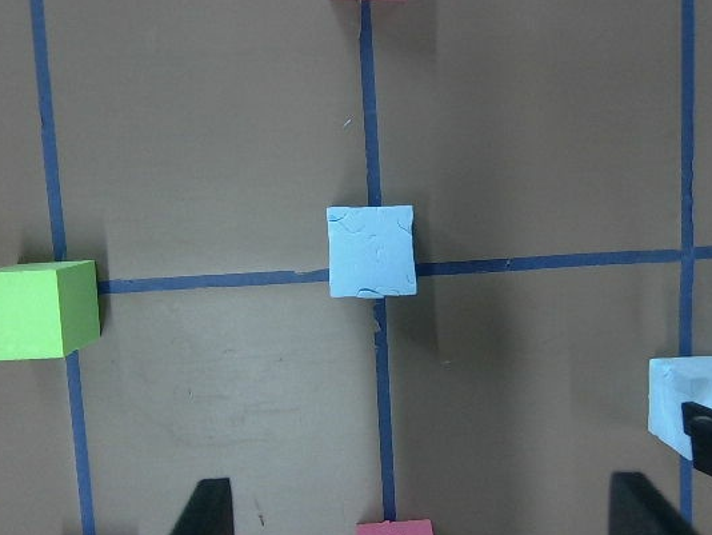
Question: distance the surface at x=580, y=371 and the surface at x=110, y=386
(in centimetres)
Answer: 36.5 cm

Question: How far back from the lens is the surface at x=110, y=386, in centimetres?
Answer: 48.1 cm

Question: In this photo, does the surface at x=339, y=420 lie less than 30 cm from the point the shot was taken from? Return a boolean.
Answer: false

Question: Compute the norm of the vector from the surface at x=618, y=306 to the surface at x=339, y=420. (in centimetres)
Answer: 23.3 cm

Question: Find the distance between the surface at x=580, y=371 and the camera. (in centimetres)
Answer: 47.9 cm

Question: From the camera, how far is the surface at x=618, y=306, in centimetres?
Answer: 47.3 cm

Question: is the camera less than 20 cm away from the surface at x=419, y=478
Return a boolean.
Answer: false

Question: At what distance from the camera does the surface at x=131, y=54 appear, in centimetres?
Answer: 45.6 cm

